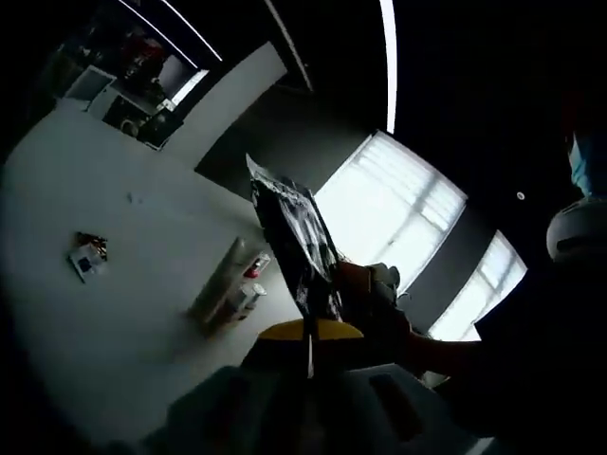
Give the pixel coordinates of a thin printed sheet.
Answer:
(294, 237)

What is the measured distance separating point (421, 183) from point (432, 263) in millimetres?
1088

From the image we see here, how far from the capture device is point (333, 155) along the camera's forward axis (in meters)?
2.765

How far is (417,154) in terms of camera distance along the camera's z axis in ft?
7.959

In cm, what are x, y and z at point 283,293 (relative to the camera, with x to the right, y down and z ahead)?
(-8.6, 23.4, 68.0)

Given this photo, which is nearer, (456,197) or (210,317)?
(210,317)

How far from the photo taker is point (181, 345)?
22.0cm

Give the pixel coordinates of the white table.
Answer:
(114, 284)

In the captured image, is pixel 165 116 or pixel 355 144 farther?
pixel 355 144

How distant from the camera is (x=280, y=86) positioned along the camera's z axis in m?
3.219

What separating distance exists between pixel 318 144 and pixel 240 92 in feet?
4.803

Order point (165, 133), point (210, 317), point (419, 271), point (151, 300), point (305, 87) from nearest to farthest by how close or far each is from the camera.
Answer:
point (151, 300), point (210, 317), point (165, 133), point (419, 271), point (305, 87)

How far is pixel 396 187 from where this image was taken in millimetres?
2496

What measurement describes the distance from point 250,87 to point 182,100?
108.7 cm

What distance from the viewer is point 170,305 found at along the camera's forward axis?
266 mm

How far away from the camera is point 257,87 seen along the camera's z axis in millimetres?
2486

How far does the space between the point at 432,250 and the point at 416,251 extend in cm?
23.2

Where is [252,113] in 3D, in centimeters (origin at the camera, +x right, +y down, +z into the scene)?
(-102.9, -215.5, 323.5)

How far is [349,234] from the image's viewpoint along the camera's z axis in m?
2.576
